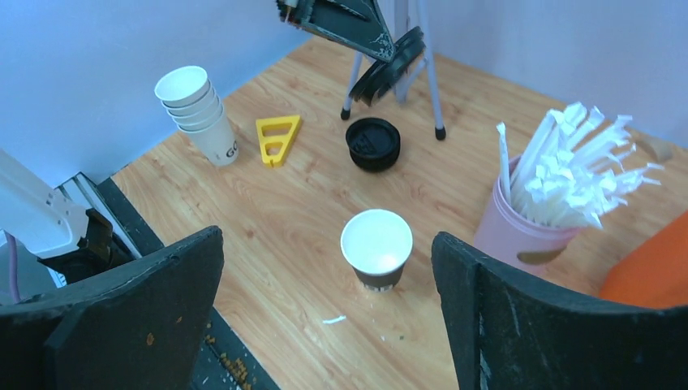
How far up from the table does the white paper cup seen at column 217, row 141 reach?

3.9 inches

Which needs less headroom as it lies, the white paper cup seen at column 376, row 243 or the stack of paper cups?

The white paper cup

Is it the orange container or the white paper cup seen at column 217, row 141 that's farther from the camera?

The white paper cup

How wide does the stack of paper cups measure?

3.2 inches

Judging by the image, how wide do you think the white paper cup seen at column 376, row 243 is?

3.6 inches

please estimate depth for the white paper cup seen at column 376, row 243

18.5 inches

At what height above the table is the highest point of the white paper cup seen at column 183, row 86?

7.2 inches

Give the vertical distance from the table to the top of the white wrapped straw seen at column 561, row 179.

9.2 inches

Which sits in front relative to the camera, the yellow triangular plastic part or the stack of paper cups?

The stack of paper cups

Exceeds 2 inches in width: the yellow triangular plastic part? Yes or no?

Yes

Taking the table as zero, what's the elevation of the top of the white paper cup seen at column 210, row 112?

5.5 inches

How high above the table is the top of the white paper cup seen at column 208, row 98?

6.3 inches

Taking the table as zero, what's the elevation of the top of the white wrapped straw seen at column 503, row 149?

8.4 inches

